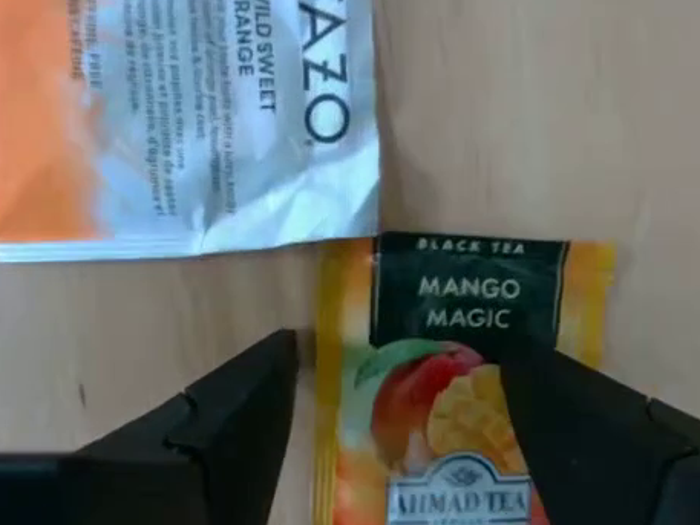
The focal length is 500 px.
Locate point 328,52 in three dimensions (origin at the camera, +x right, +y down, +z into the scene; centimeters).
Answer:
(-0.4, -4.2, 10.0)

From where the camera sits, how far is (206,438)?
0.199 feet

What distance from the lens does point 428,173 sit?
0.343ft

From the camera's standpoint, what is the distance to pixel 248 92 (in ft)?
0.325

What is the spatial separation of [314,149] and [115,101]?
0.040 meters

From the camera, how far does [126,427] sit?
0.208 ft

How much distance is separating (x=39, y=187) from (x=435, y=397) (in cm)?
9.0

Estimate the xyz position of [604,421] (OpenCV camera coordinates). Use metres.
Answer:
(0.036, 0.023, 0.069)

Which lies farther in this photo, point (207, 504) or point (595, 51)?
point (595, 51)

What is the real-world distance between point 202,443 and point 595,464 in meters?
0.056

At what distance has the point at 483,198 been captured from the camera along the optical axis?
0.346 feet

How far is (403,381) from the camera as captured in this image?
0.339 ft

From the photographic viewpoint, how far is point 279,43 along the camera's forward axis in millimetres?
100

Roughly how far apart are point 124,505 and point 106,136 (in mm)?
80

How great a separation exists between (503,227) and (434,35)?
0.042m

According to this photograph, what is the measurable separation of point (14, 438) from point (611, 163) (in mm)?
140

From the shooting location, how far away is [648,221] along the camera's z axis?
10.8 centimetres

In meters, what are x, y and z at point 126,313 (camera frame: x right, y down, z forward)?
(-0.046, 0.011, 0.104)

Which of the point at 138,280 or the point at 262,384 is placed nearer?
the point at 262,384

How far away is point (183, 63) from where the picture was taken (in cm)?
9.9

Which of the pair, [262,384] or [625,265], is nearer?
[262,384]
